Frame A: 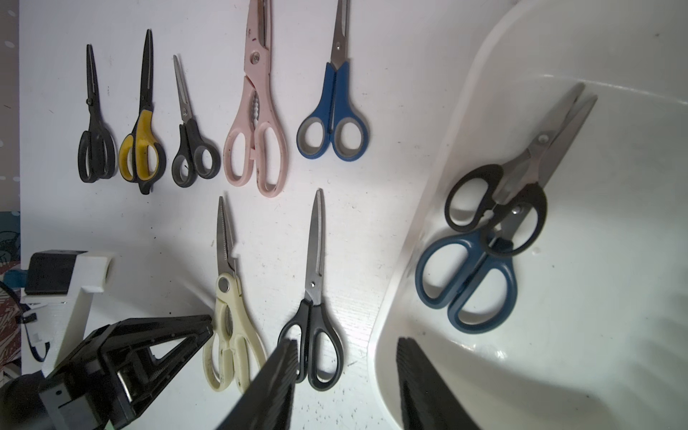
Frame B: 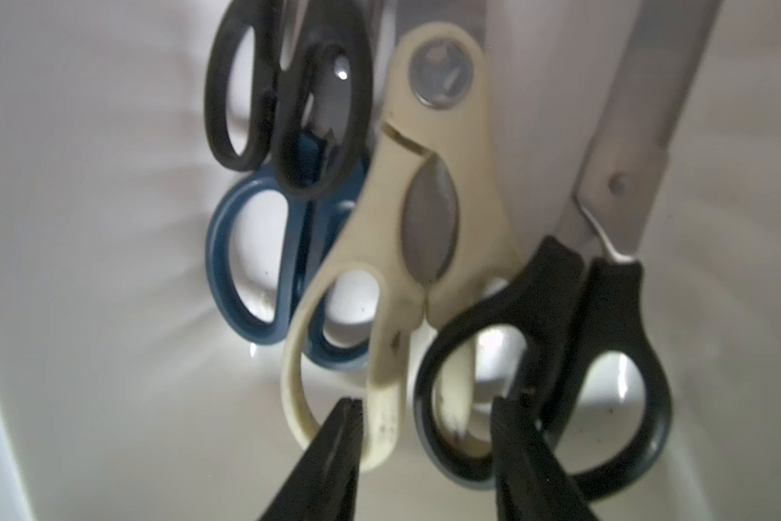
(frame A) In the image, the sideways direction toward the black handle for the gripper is right.
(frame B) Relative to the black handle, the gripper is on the right.
